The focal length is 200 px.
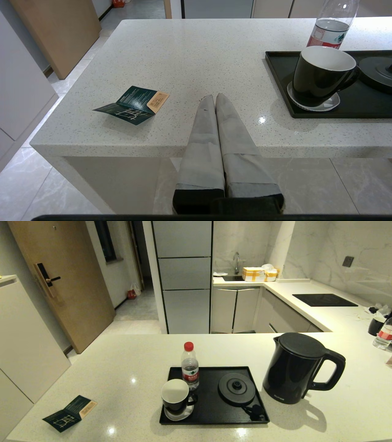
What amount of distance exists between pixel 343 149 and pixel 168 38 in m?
0.56

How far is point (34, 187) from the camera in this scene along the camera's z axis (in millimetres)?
1194

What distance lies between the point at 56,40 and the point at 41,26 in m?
0.18

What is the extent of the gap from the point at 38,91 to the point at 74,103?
1.50 m

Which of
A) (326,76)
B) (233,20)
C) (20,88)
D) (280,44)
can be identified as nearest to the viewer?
(326,76)

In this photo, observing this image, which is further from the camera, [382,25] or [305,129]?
[382,25]

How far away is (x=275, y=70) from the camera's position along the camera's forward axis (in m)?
0.51

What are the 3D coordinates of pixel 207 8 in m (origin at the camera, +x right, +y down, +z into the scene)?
(0.098, -0.983, 1.859)

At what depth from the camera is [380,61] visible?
1.644ft

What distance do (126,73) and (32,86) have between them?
1.46 meters

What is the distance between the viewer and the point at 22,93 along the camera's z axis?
1430mm

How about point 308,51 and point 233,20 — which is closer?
point 308,51

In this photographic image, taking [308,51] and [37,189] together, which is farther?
[37,189]

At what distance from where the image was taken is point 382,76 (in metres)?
0.46

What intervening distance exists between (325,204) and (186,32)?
1125mm

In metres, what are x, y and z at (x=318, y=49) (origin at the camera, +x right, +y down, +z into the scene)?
(0.239, -0.127, 0.392)

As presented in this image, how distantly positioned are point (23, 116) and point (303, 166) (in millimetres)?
1950

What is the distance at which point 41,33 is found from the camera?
169.8cm

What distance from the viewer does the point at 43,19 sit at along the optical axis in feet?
5.69

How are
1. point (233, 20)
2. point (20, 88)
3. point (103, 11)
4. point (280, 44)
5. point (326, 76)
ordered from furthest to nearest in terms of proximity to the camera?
1. point (103, 11)
2. point (20, 88)
3. point (233, 20)
4. point (280, 44)
5. point (326, 76)

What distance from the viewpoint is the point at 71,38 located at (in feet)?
6.99

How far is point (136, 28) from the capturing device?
722mm

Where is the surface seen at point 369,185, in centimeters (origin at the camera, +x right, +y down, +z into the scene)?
(97.7, 40.3, 113.2)
